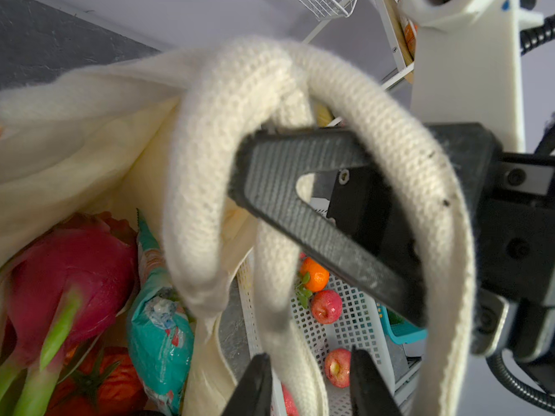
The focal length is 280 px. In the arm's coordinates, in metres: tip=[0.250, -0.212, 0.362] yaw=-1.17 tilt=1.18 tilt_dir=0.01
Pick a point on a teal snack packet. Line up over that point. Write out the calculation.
Teal snack packet: at (159, 332)
Spot straight below the gripper: (277, 375)
Error right in the image ~ 0.005 m, after correcting for the viewing angle (in raw pixels, the point is left of the landing spot)
Error up in the image ~ 0.035 m
Image right, in the arm's axes = (cos(yaw), sin(yaw)) = (cos(-1.17), sin(-1.17)) = (0.390, -0.921)
Image up, in the arm's axes = (-sin(yaw), cos(yaw)) = (0.921, 0.390)
Move = error right * image right + error up * image up = 0.005 * (0.390, -0.921) + 0.035 * (0.921, 0.390) = (0.034, 0.009) m
Target = tip + move = (0.250, -0.212) + (0.034, 0.009) = (0.284, -0.203) m
Length of the move = sqrt(0.034**2 + 0.009**2) = 0.035 m
Already lined up (within 0.02 m)? 0.035 >= 0.02, so no
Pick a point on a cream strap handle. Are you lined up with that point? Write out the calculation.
Cream strap handle: at (257, 83)
Spot straight below the gripper: (277, 375)
Error right in the image ~ -0.054 m
Error up in the image ~ 0.048 m
Image right, in the arm's axes = (cos(yaw), sin(yaw)) = (cos(-1.17), sin(-1.17)) = (0.390, -0.921)
Image up, in the arm's axes = (-sin(yaw), cos(yaw)) = (0.921, 0.390)
Move = error right * image right + error up * image up = -0.054 * (0.390, -0.921) + 0.048 * (0.921, 0.390) = (0.023, 0.068) m
Target = tip + move = (0.250, -0.212) + (0.023, 0.068) = (0.273, -0.144) m
Length of the move = sqrt(0.023**2 + 0.068**2) = 0.072 m
Lined up (within 0.02 m)? 0.072 >= 0.02, so no
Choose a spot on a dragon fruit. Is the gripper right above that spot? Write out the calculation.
Dragon fruit: at (67, 282)
Spot straight below the gripper: (277, 375)
Error right in the image ~ -0.060 m
Error up in the image ~ 0.067 m
Image right, in the arm's axes = (cos(yaw), sin(yaw)) = (cos(-1.17), sin(-1.17)) = (0.390, -0.921)
Image up, in the arm's axes = (-sin(yaw), cos(yaw)) = (0.921, 0.390)
Move = error right * image right + error up * image up = -0.060 * (0.390, -0.921) + 0.067 * (0.921, 0.390) = (0.038, 0.081) m
Target = tip + move = (0.250, -0.212) + (0.038, 0.081) = (0.288, -0.131) m
Length of the move = sqrt(0.038**2 + 0.081**2) = 0.089 m
Lined up (within 0.02 m)? 0.089 >= 0.02, so no
